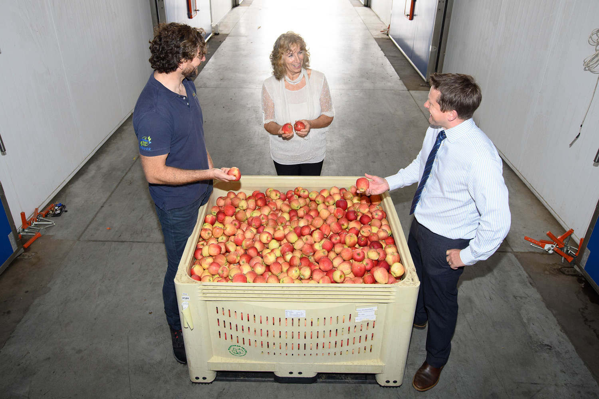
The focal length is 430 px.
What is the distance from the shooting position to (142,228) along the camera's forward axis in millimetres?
4684

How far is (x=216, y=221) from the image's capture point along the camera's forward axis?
3.14 m

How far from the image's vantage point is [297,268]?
2787 mm

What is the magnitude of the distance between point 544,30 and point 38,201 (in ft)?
20.0

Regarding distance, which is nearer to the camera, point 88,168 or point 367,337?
point 367,337

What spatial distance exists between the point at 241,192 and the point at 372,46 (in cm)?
968

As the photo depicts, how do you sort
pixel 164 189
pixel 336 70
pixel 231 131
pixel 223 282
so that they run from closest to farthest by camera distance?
pixel 223 282, pixel 164 189, pixel 231 131, pixel 336 70

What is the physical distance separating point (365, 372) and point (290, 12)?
15.3m

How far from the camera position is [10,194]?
4.34m

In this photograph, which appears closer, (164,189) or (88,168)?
(164,189)

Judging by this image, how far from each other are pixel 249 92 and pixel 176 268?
6056 millimetres

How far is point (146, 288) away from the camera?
3867 mm

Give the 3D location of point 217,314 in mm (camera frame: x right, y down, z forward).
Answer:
(-471, 662, 2504)

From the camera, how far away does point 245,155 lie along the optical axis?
623 centimetres

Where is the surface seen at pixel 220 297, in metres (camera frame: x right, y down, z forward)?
(-0.44, 0.54, 2.39)

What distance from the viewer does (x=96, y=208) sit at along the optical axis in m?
5.02

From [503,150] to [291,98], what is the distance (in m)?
3.88

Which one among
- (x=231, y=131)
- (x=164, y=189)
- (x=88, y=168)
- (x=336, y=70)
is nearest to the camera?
(x=164, y=189)

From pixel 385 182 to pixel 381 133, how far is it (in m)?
4.12

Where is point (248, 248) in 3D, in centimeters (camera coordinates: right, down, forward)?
(-35, 33, 296)

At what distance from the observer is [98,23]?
20.2 feet

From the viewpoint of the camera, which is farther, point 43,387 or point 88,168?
point 88,168

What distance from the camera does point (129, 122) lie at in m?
7.31
